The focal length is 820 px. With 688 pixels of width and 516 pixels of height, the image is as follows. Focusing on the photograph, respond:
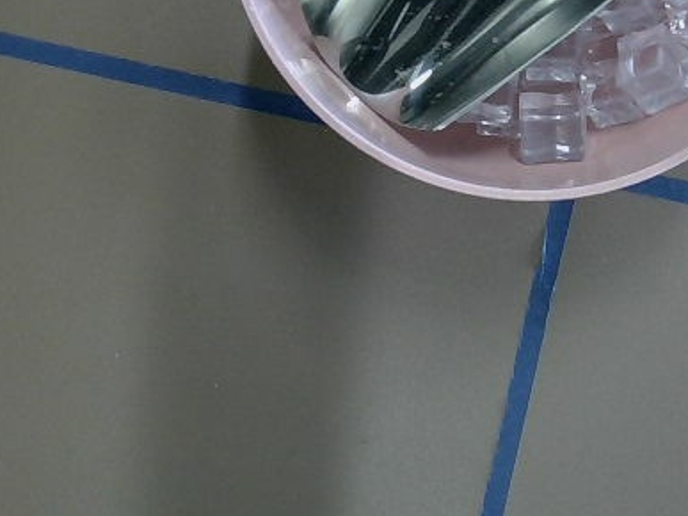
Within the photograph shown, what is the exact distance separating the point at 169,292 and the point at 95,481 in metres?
0.092

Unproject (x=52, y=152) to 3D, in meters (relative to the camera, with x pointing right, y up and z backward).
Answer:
(-0.128, 0.047, -0.378)

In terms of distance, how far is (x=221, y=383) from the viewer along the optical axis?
0.380 metres

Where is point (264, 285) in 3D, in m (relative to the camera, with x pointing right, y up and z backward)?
(-0.035, -0.012, -0.373)

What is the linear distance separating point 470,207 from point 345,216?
0.181 feet

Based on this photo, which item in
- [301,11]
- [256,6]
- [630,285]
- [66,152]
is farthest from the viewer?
[66,152]

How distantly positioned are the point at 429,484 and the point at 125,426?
139 mm

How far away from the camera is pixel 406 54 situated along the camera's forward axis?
0.292 meters

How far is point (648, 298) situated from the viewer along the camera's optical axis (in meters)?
0.354

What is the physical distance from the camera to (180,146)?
1.217ft

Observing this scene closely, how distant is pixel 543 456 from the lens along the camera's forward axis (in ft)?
1.202

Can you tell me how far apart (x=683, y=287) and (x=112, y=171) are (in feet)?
0.846

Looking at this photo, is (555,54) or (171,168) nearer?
(555,54)

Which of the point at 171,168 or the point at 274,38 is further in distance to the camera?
the point at 171,168

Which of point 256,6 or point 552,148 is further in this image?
point 552,148

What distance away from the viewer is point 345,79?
294mm

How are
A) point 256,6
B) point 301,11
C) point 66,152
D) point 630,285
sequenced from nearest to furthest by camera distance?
point 256,6, point 301,11, point 630,285, point 66,152

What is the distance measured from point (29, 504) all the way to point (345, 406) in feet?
0.492

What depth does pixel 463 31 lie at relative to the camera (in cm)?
28.3

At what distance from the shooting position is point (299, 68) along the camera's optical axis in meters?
0.272

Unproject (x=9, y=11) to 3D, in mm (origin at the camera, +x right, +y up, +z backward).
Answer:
(-147, 109, -373)

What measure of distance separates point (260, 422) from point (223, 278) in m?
0.067

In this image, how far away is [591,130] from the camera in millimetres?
303
